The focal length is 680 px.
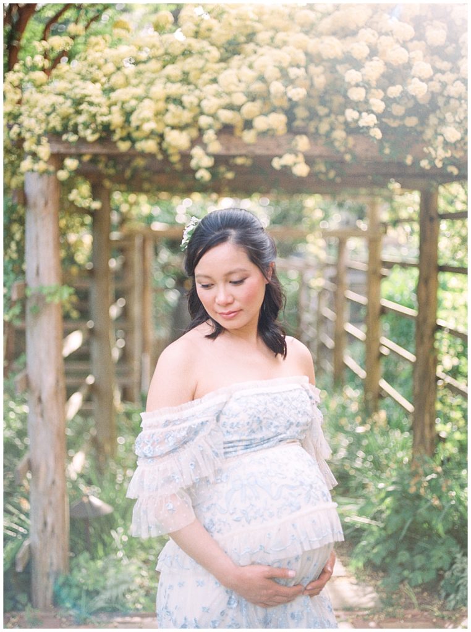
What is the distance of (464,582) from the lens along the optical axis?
11.1 feet

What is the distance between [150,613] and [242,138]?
7.77ft

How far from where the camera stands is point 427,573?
11.6 ft

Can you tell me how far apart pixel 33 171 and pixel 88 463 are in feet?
8.15

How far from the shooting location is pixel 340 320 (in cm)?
797

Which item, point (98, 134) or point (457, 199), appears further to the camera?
point (457, 199)

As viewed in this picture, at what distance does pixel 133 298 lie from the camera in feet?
24.1

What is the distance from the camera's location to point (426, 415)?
4418 mm

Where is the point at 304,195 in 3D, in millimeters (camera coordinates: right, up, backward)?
(636, 1110, -6266)

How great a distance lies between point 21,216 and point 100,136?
26.8 inches

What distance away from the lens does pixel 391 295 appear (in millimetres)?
7004

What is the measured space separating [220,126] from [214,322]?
4.25 ft

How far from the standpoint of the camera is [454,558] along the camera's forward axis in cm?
357

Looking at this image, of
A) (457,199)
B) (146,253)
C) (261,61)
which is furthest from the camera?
(146,253)

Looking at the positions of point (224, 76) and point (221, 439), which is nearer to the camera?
point (221, 439)

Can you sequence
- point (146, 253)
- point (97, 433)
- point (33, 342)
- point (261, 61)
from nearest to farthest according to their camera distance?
point (261, 61) → point (33, 342) → point (97, 433) → point (146, 253)

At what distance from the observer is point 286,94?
283 centimetres

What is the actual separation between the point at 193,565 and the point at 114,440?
362 centimetres

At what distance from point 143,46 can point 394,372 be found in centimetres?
477

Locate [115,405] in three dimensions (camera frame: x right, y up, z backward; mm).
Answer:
(-1151, -865, -6531)

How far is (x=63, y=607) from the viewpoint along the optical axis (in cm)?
337

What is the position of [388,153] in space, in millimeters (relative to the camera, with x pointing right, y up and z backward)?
(679, 720, -3012)
